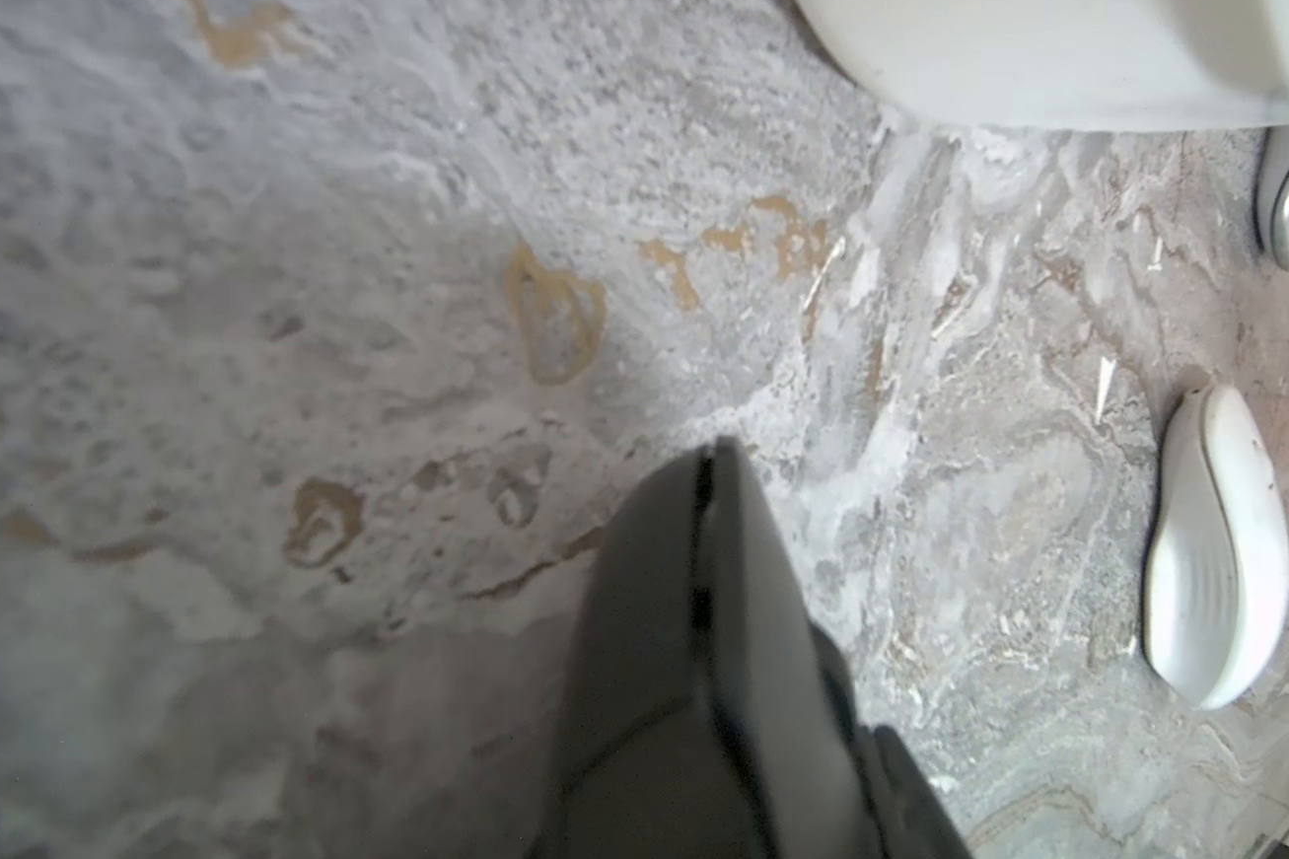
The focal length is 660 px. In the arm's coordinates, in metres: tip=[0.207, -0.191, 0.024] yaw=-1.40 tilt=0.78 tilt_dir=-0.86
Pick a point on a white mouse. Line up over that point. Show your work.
White mouse: pixel (1217, 588)
Spot straight below the gripper: (694, 715)
Gap right in the picture ≈ 0.192 m
Gap up in the picture ≈ -0.026 m, ignoring height (the point only appears above the landing spot because of the viewpoint)
Picture right, in the arm's axes = (cos(yaw), sin(yaw)) = (cos(-1.40), sin(-1.40)) = (0.170, -0.985)
Picture up, in the arm's axes = (-sin(yaw), cos(yaw)) = (0.985, 0.170)
Move = gap right * picture right + gap up * picture up = 0.192 * (0.170, -0.985) + (-0.026) * (0.985, 0.170) = (0.007, -0.194) m
New position = tip + move = (0.207, -0.191) + (0.007, -0.194) = (0.214, -0.385) m
Length of the move = sqrt(0.007^2 + (-0.194)^2) = 0.194 m
Lined up to begin with (within 0.02 m)? 0.194 >= 0.02, so no
